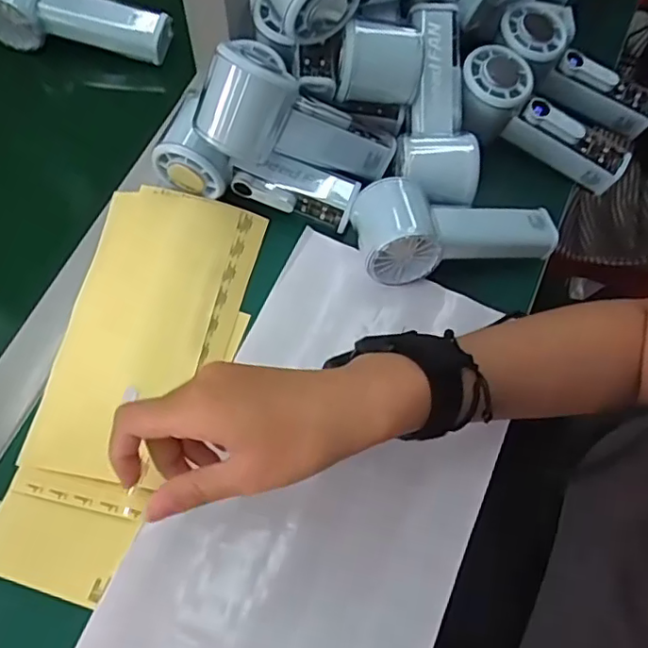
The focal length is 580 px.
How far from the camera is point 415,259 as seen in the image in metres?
0.425

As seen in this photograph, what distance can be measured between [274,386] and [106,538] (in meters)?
0.171

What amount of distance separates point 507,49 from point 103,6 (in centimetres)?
33.8

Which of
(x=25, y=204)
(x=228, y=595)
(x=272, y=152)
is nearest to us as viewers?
(x=228, y=595)

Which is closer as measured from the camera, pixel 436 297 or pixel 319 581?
pixel 319 581

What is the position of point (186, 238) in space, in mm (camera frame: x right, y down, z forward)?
(-105, -65, 452)

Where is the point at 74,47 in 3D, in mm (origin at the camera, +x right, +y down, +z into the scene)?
(-216, -239, 525)

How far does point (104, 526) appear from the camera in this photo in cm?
37.4

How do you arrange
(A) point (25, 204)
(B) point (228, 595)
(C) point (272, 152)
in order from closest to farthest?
1. (B) point (228, 595)
2. (C) point (272, 152)
3. (A) point (25, 204)

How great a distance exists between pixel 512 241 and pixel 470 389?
0.173m

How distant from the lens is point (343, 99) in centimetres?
44.7

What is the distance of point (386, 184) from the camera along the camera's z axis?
42.2 cm

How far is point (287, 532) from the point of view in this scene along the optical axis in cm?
36.6

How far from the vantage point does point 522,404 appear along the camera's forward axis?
1.153ft

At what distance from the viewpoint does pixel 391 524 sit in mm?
370

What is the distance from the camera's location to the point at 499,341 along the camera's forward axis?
1.119ft

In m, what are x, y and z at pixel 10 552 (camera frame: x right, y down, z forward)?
(-0.199, 0.146, 0.370)

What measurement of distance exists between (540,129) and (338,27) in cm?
18.4

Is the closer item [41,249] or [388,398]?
[388,398]

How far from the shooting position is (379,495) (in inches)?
14.75

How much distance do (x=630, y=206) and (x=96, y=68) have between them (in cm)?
61.7

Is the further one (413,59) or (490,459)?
(413,59)

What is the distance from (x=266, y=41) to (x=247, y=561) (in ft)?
1.269
